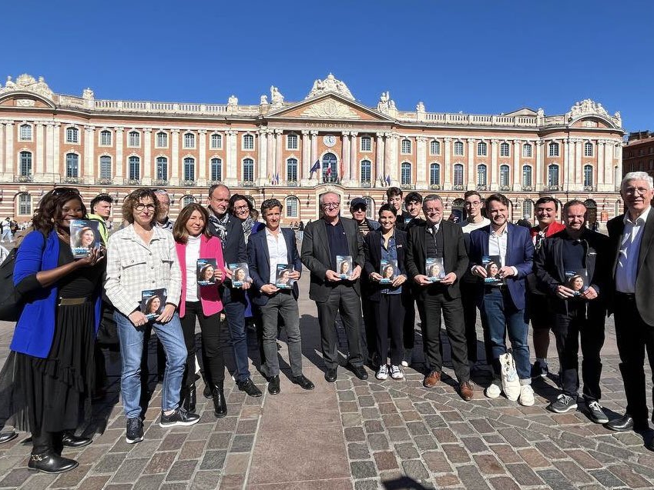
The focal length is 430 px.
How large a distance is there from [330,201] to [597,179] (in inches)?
1886

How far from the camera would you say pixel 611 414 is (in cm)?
385

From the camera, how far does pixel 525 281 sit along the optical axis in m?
4.39

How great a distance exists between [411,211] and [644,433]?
3003 mm

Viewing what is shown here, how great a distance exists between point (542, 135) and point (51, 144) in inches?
1836

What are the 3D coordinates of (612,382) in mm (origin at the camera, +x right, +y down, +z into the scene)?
(3024, 1460, 4592)

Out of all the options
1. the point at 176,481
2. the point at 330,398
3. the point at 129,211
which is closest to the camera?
the point at 176,481

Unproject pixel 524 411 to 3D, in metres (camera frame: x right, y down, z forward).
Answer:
(1.79, 1.52, 3.93)

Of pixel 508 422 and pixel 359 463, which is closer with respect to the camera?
pixel 359 463

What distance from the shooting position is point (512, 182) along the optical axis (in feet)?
146

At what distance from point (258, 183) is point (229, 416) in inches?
1485

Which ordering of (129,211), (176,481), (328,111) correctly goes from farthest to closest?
(328,111) > (129,211) > (176,481)

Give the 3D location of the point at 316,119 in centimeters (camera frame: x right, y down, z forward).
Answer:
(-97, -1196, 4058)

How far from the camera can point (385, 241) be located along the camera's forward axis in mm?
4971

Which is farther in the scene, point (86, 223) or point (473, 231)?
point (473, 231)

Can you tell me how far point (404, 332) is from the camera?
17.7 feet

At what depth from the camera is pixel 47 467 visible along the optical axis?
2929 mm

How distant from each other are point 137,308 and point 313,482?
6.05 feet

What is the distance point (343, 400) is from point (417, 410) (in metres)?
0.72

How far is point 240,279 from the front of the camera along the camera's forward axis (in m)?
4.25

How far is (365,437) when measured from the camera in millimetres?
3448

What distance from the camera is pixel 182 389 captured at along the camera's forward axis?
3.96 meters

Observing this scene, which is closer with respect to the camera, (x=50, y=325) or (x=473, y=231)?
(x=50, y=325)
